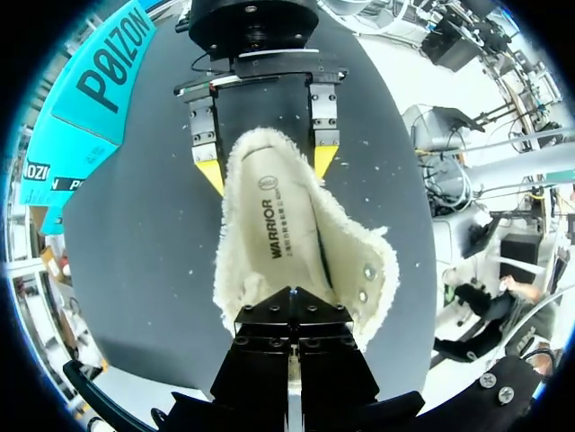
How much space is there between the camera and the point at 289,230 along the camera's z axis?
14.7 centimetres

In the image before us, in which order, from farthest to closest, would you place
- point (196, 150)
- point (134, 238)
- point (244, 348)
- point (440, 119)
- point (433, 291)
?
point (440, 119) > point (433, 291) > point (134, 238) > point (196, 150) > point (244, 348)

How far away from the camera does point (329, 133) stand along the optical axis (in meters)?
0.139

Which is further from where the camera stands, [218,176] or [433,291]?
[433,291]

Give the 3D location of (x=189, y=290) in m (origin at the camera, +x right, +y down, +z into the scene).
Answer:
(-0.117, 0.077, 0.181)

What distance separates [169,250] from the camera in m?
0.179

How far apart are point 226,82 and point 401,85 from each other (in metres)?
1.430

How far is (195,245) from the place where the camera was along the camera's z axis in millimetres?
181

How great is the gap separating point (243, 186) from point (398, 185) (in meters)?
0.171

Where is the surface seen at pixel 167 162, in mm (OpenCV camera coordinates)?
(-147, -69, 178)

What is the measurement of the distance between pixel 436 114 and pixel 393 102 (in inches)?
31.70

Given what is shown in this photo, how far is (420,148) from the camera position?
0.718 meters

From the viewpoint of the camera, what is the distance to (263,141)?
148mm

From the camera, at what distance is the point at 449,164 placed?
615 mm

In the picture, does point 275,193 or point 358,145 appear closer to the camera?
point 275,193

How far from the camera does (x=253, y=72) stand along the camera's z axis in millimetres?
102

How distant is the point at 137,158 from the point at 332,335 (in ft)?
0.910

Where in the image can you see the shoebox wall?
(90, 99)
